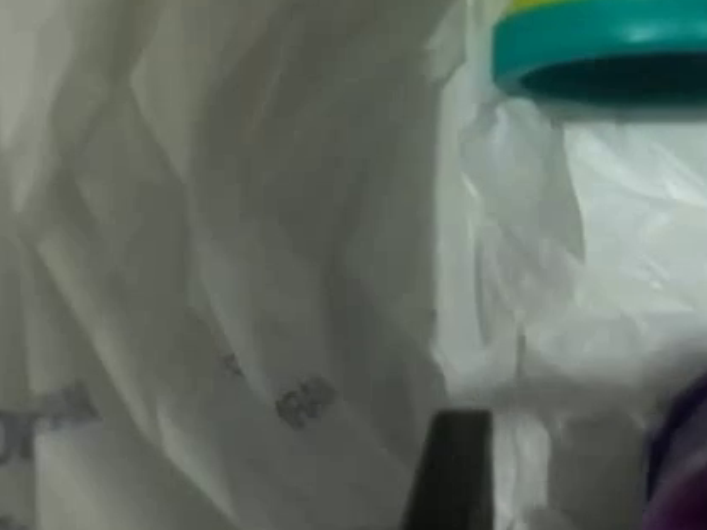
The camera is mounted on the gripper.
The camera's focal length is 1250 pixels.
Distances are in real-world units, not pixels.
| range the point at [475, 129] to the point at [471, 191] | 10 mm |
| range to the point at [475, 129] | 195 mm |
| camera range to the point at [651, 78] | 182 mm |
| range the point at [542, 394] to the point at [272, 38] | 69 mm |
